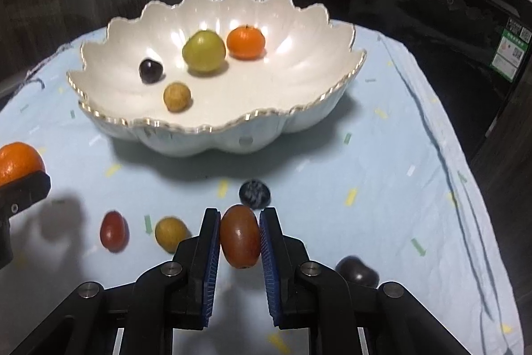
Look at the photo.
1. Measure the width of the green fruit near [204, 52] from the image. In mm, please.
47 mm
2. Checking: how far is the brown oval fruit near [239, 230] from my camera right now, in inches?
4.3 in
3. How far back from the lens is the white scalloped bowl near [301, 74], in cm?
29.0 cm
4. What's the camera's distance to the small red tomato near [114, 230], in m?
0.166 m
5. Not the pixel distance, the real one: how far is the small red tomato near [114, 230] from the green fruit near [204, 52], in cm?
19.6 cm
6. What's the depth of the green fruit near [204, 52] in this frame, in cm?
27.9 cm
